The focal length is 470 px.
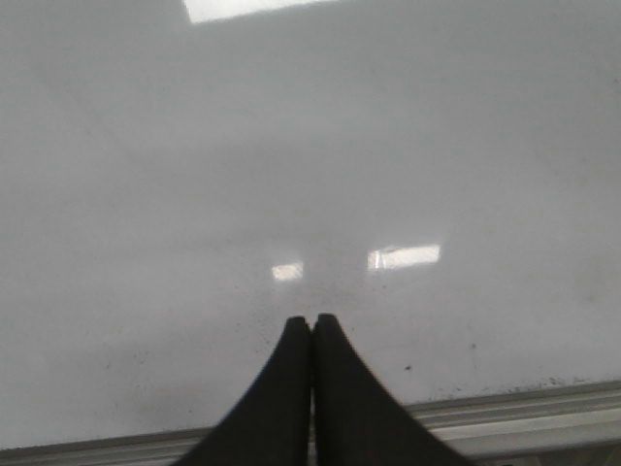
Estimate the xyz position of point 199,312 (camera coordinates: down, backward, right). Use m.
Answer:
(0.031, -0.166, -0.040)

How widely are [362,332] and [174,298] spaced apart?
0.067 m

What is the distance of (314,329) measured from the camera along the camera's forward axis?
0.345ft

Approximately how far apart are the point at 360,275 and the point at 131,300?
0.080 m

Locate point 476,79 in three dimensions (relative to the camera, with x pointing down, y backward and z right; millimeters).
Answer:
(-49, -164, 56)

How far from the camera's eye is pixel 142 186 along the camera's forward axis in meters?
0.168

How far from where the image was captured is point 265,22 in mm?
165

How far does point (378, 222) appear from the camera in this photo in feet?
0.543

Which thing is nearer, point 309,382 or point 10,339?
point 309,382

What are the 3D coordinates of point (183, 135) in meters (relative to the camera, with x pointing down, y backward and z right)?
(-0.031, -0.167, -0.046)

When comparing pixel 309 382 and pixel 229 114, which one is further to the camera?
pixel 229 114

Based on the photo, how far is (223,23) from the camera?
0.543ft

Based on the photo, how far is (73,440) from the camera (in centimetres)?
16.5

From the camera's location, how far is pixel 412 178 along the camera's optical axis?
16.5cm

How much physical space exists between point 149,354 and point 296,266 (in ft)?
0.194

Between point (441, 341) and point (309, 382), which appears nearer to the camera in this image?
point (309, 382)

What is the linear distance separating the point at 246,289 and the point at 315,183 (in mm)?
45

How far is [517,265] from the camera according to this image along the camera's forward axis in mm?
163

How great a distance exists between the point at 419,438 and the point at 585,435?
0.120 metres

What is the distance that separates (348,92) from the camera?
0.165m

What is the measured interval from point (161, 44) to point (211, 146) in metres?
0.039
